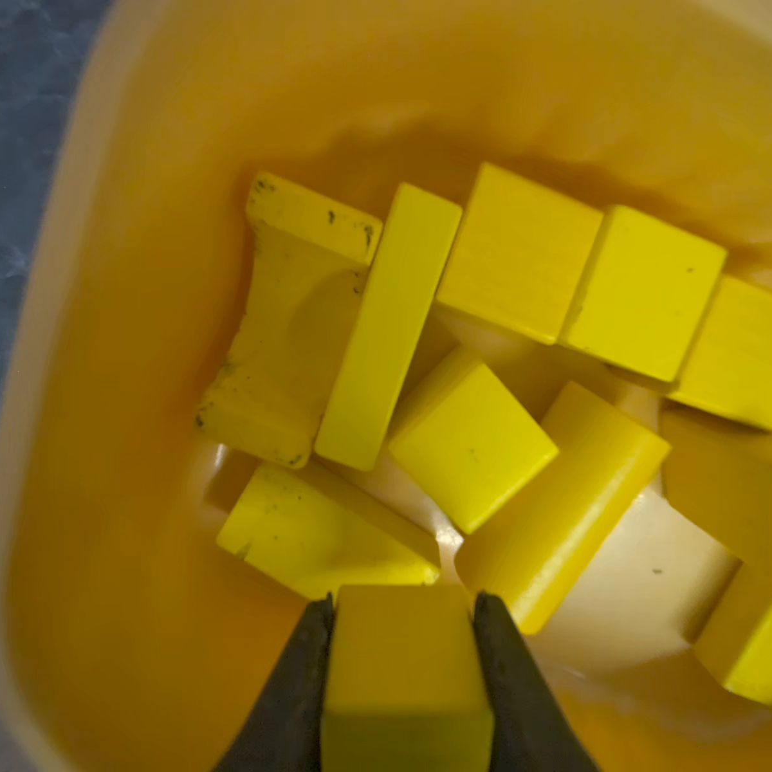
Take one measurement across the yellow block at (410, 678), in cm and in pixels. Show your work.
Physical size ≈ 2.5 cm
Opposite edges: (328, 678), (482, 678)
Size in the image = 482 − 328 = 154 px
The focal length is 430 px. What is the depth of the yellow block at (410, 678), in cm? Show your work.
Distance = focal length × physical size / size in the image = 430 × 2.5 / 154 = 7.0 cm
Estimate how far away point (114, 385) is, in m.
0.08
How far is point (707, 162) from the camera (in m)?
0.08
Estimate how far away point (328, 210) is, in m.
0.09
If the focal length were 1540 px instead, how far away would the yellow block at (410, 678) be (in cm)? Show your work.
Distance = focal length × physical size / size in the image = 1540 × 2.5 / 154 = 25.0 cm
